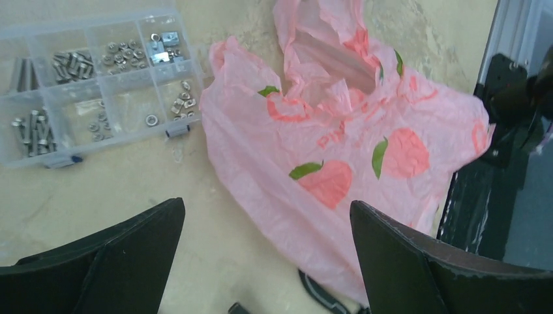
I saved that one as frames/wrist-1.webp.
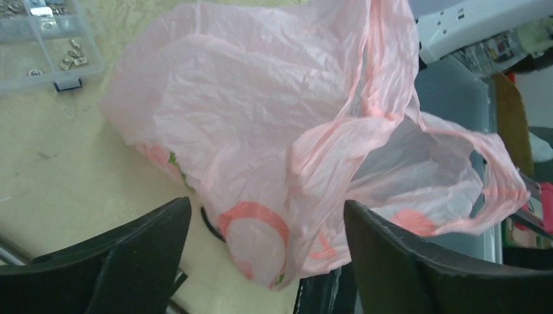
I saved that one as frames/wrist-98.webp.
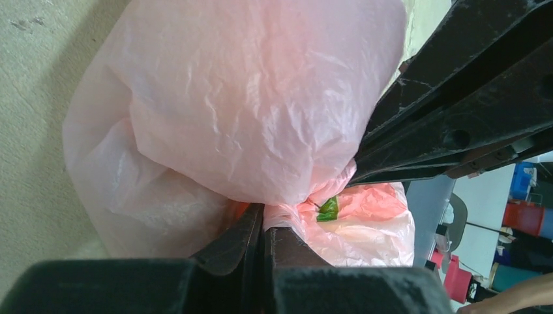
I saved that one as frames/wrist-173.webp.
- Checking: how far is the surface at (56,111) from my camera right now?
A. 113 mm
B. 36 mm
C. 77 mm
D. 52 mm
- A
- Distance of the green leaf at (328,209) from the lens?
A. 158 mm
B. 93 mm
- A
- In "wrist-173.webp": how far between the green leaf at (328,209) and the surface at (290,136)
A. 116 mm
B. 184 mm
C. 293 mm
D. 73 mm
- D
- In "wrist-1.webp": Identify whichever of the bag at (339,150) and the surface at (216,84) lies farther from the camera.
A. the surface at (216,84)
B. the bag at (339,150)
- B
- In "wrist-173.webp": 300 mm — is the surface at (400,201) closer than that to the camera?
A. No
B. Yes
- B
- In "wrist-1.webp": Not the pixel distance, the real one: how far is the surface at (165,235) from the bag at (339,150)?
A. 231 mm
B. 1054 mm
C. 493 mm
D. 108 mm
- A
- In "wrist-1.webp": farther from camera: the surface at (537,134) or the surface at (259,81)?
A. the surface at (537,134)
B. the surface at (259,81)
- A
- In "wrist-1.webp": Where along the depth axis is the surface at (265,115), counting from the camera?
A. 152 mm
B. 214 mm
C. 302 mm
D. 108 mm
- C
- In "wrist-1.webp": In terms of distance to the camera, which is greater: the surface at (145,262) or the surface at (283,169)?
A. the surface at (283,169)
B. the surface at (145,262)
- A
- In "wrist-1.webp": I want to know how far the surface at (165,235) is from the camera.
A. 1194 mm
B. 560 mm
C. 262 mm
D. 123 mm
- D
